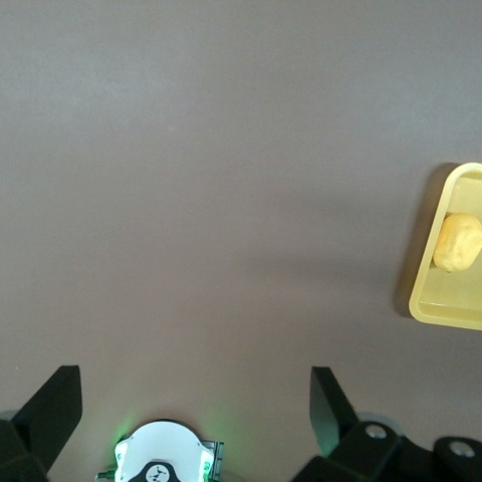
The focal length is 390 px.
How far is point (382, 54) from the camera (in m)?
0.554
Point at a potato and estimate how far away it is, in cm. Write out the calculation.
Location: (462, 236)
Edge pixels: (450, 271), (469, 214)
Size in the image = √((469 - 450)² + (271 - 214)²) = 60 px
Real size ≈ 9.2 cm
Distance from the camera = focal length × real size / size in the image = 390 × 9.2 / 60 = 59.8 cm
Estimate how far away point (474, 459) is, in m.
0.092
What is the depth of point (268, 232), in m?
0.628
